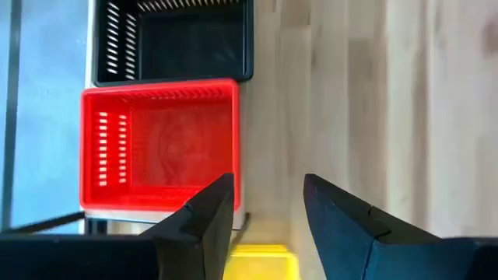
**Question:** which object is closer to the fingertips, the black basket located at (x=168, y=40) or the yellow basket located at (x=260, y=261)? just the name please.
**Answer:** yellow basket

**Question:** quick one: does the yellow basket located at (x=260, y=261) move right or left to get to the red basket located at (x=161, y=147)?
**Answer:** left

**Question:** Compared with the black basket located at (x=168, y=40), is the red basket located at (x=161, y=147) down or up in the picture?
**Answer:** down

